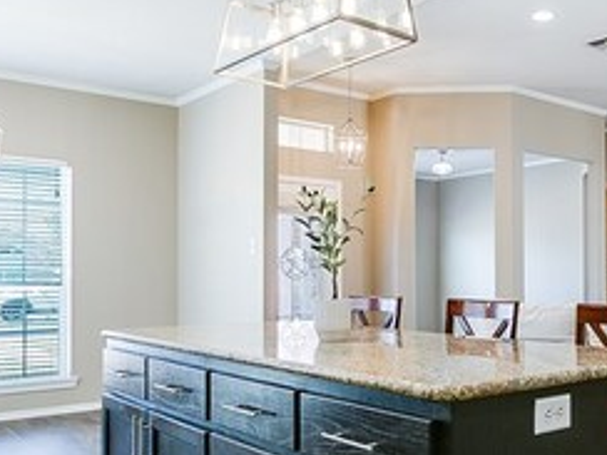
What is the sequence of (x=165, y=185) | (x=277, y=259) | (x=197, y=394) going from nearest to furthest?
(x=197, y=394) < (x=277, y=259) < (x=165, y=185)

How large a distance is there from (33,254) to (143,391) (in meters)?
4.15

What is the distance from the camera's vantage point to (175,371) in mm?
2642

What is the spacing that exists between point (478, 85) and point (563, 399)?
536 centimetres

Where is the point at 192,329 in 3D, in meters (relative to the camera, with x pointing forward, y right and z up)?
(3.20, -0.44, -0.43)

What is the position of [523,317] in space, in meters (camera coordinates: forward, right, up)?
(3.63, 1.15, -0.47)

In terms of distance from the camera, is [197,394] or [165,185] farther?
[165,185]

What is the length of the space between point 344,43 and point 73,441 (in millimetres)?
3891

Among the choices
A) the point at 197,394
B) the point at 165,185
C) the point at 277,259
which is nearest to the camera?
the point at 197,394

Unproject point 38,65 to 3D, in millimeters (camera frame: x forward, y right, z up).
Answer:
(6373, -2018, 1264)

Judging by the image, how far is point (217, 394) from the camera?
92.2 inches

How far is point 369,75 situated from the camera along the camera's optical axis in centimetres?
642

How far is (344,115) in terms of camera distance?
6882 millimetres

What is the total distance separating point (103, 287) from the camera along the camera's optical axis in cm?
688

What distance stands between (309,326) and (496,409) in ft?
5.84

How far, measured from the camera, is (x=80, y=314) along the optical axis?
266 inches

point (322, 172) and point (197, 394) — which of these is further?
point (322, 172)

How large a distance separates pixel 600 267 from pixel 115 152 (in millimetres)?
4868

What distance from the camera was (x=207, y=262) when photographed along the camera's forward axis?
6.65 meters

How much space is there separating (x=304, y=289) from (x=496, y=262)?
1.76m

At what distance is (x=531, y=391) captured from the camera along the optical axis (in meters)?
1.57

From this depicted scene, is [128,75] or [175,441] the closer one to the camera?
[175,441]

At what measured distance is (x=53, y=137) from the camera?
675cm
